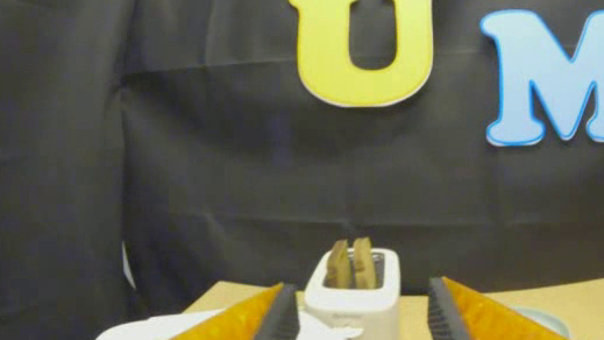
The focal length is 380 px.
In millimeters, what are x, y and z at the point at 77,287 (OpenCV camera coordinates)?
(-587, 357, 792)

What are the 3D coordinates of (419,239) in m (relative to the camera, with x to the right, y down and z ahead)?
(0.253, 0.179, 0.777)

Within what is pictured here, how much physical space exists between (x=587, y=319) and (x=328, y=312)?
510 millimetres

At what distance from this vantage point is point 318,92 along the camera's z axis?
0.794m

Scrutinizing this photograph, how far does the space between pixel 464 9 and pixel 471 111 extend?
25.6 centimetres

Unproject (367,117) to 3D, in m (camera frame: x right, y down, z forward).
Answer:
(0.138, -0.127, 0.770)

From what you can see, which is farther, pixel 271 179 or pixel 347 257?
pixel 271 179

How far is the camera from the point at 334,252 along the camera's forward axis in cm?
61.1

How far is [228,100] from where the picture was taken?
2.834 ft

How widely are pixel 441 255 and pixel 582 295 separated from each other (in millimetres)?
350

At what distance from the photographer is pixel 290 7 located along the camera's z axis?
0.804 meters

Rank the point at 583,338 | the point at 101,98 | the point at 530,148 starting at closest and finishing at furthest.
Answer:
1. the point at 583,338
2. the point at 530,148
3. the point at 101,98

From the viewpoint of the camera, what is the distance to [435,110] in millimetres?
719

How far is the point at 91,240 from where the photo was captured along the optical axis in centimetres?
84.9

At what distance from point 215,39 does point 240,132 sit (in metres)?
0.278

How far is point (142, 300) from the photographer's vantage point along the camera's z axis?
3.527 feet

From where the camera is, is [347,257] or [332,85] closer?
[347,257]

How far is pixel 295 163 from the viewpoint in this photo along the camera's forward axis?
837 mm

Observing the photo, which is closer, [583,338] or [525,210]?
[583,338]

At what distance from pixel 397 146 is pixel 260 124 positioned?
31.7cm

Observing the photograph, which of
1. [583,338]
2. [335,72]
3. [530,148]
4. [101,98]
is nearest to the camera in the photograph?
[583,338]

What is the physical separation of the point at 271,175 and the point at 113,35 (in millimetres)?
619

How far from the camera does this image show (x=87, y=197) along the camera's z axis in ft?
2.768
